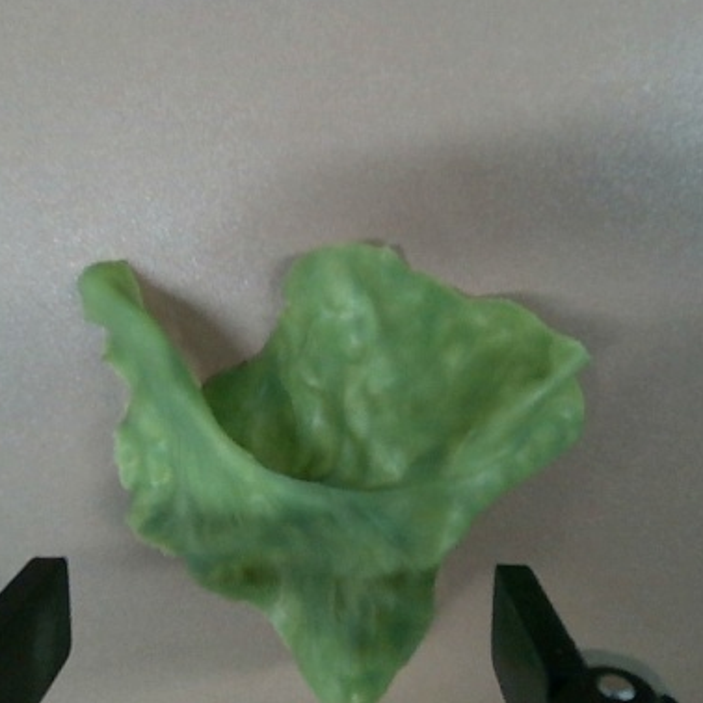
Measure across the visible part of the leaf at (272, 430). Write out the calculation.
Real size ~ 8.9 cm
Edge pixels: (177, 557), (402, 259)
Size in the image = sqrt((402 - 177)**2 + (557 - 259)**2) = 373 px
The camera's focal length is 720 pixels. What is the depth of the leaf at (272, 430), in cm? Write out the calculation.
Distance from the camera = focal length * real size / size in the image = 720 * 8.9 / 373 = 17.2 cm
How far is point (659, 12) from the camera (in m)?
0.17
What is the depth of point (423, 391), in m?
0.17
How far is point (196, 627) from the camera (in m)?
0.20
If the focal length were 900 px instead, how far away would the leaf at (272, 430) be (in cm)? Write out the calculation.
Distance from the camera = focal length * real size / size in the image = 900 * 8.9 / 373 = 21.5 cm
